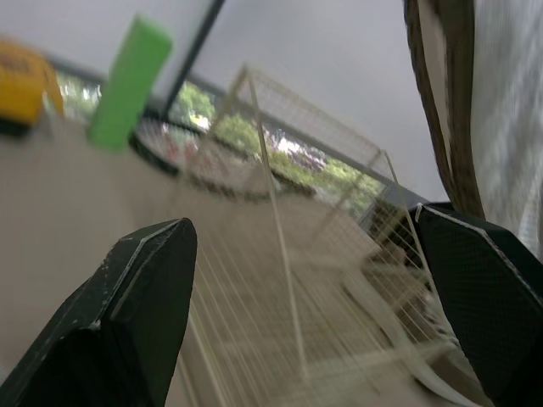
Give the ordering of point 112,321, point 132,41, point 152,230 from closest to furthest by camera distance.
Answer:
point 112,321
point 152,230
point 132,41

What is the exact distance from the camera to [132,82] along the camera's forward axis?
0.443 metres

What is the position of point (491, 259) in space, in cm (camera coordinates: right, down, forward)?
(4.4, 1.2, 6.9)

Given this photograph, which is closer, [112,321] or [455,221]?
[112,321]

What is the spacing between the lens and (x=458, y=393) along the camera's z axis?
0.422 metres

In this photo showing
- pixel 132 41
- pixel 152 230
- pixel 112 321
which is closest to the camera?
pixel 112 321

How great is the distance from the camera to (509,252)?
0.221 feet

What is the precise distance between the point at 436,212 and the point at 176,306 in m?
0.074

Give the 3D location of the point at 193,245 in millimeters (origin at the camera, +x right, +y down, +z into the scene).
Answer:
(-24, 14, 99)

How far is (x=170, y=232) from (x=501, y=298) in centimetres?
7.2

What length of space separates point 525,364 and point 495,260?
0.019m

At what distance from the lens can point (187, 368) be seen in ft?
0.845

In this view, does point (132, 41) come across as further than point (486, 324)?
Yes

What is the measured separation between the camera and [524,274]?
0.063 meters

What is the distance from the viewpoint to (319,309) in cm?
43.5

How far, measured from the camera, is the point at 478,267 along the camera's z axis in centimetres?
7.2

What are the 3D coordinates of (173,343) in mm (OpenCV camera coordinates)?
(-24, 34, 79)

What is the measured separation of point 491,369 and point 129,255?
0.078 meters

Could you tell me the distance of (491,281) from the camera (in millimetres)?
68

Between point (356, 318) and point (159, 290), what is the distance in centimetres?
44.3

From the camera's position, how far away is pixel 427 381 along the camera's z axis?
43.6 cm

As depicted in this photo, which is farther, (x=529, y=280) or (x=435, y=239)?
(x=435, y=239)

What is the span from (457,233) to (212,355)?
247 mm
